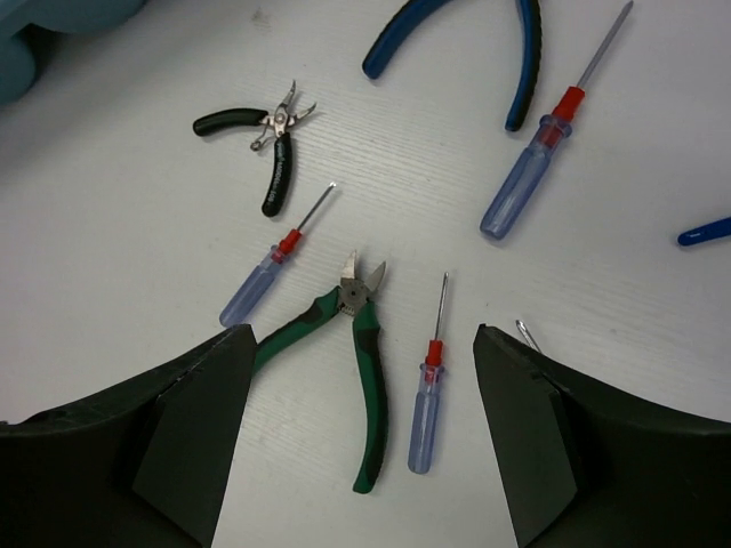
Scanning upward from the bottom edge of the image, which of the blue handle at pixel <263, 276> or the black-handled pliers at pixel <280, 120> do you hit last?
the black-handled pliers
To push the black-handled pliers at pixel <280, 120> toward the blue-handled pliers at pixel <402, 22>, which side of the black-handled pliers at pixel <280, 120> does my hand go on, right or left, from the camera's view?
left
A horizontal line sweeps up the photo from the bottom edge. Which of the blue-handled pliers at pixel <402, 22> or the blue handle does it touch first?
the blue handle
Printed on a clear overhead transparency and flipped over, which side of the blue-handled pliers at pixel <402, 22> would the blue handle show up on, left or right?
right
